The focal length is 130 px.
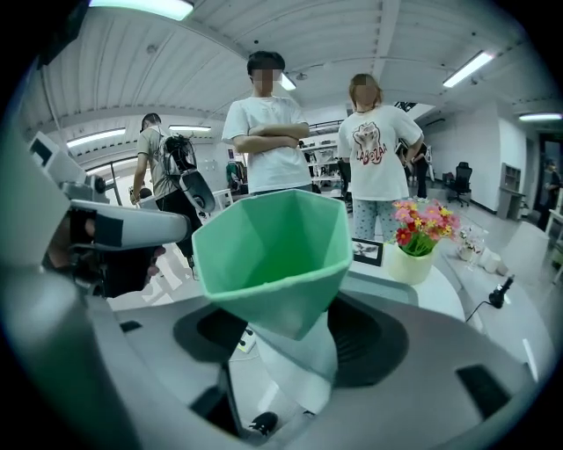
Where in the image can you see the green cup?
(273, 251)

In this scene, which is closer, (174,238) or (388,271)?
(174,238)

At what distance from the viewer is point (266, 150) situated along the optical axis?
2.068 feet

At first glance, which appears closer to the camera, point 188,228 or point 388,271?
point 188,228

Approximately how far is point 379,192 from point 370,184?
75mm

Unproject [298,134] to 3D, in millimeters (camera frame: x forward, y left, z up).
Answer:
(639, -74, 481)

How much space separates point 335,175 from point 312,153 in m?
0.780

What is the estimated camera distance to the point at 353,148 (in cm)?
74.5

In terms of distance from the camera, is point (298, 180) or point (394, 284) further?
point (298, 180)

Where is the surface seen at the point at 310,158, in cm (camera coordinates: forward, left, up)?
(314.6, -63.9, 165.1)

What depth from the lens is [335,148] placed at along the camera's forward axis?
9.130ft

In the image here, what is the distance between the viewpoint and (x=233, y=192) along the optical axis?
5.093 m

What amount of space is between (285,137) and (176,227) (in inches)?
27.55

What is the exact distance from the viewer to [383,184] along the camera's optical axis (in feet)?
2.273

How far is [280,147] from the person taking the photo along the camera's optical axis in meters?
0.631

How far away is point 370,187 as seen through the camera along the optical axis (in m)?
0.751

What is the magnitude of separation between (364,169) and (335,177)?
96.72 inches

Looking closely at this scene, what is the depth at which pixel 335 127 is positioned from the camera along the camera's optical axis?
2.720 m
